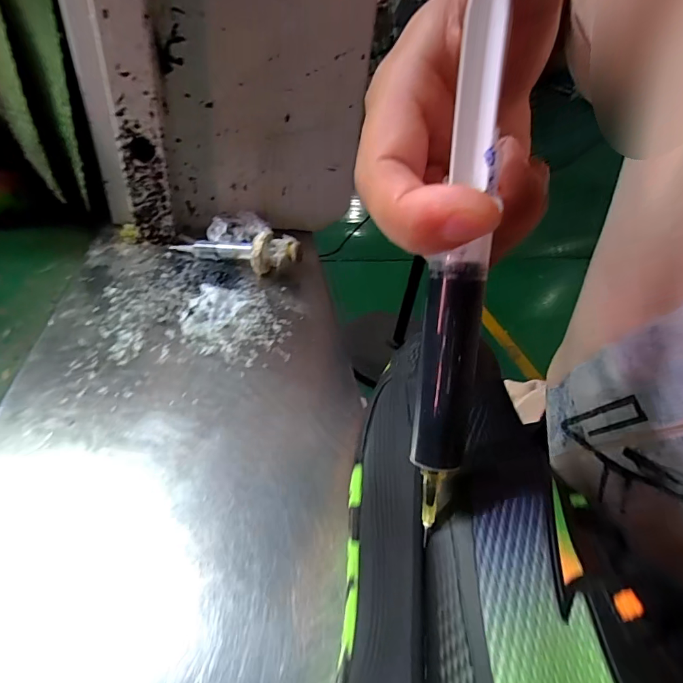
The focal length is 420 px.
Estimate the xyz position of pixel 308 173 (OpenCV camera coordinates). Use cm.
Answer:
(-3.7, -19.1, 47.1)

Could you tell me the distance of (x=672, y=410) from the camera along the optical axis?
19.1 cm

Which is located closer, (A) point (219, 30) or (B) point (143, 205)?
(A) point (219, 30)

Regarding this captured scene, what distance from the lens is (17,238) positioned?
1.542 feet

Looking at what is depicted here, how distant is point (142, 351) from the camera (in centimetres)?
31.7

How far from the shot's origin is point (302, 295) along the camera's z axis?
406mm

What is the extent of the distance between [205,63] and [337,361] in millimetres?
306

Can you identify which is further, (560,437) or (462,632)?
(560,437)

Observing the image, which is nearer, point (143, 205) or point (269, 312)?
point (269, 312)

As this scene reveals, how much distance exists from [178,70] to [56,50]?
0.328ft

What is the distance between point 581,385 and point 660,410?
4.9 cm

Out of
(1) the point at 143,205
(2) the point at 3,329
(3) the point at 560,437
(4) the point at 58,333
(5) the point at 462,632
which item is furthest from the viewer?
(1) the point at 143,205

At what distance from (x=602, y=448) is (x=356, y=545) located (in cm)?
16.4

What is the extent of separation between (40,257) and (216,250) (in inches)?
7.61

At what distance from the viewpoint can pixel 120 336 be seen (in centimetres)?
32.8

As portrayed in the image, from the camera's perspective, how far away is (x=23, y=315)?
0.37 meters

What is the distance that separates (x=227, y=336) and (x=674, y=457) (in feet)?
0.97

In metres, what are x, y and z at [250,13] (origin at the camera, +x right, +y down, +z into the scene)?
(-0.080, -0.291, 0.369)

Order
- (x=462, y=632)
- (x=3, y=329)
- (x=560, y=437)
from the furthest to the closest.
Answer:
(x=3, y=329) > (x=560, y=437) > (x=462, y=632)

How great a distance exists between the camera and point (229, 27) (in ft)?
1.21

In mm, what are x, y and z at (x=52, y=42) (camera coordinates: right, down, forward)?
(-250, -258, 359)

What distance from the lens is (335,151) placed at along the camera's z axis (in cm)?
46.3

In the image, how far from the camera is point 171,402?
282 millimetres
